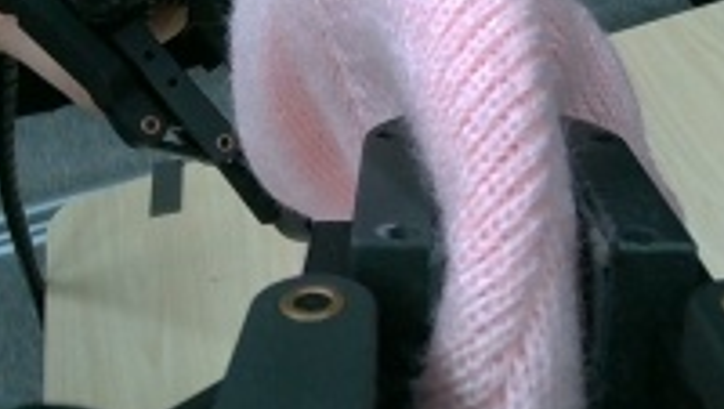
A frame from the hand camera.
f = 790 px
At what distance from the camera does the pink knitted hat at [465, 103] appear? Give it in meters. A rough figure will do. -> 0.08 m
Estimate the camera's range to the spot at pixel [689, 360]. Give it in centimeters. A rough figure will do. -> 7 cm
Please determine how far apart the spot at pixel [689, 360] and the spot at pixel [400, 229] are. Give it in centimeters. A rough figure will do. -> 3 cm
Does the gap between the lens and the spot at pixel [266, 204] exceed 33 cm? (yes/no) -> No
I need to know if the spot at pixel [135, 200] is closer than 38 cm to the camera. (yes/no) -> No
